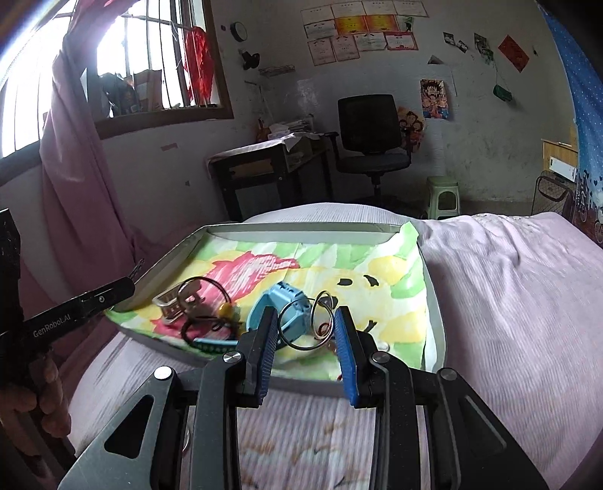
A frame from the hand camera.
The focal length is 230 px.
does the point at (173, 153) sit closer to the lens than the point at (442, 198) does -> yes
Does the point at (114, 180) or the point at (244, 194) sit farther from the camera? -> the point at (244, 194)
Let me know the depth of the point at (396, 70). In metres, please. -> 1.39m
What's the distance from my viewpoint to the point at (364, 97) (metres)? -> 1.44m
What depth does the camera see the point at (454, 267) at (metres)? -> 0.29m
